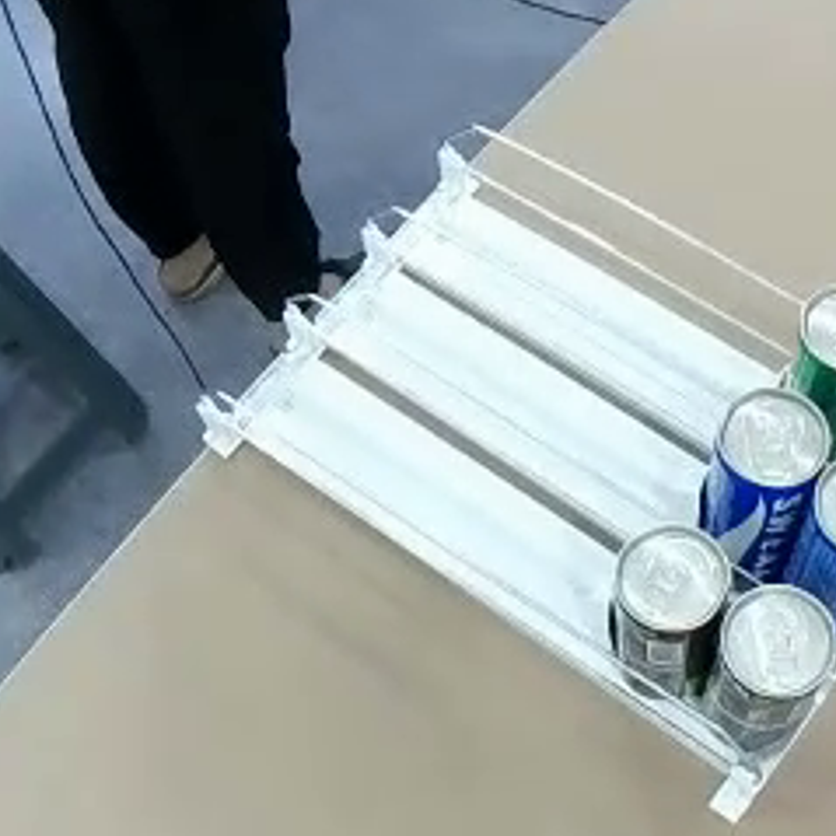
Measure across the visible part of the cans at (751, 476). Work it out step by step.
Actual size ≈ 4.7 cm
Edges: (710, 461), (808, 499)
Size in the image = sqrt((808 - 710)^2 + (499 - 461)^2) = 105 px
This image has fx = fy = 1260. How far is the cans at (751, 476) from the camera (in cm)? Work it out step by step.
Distance from the camera = focal length * actual size / size in the image = 1260 * 4.7 / 105 = 56.4 cm
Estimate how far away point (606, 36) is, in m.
0.826
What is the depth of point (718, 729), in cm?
62.0
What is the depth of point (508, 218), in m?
0.776
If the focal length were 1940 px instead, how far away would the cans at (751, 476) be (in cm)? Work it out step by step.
Distance from the camera = focal length * actual size / size in the image = 1940 * 4.7 / 105 = 86.8 cm
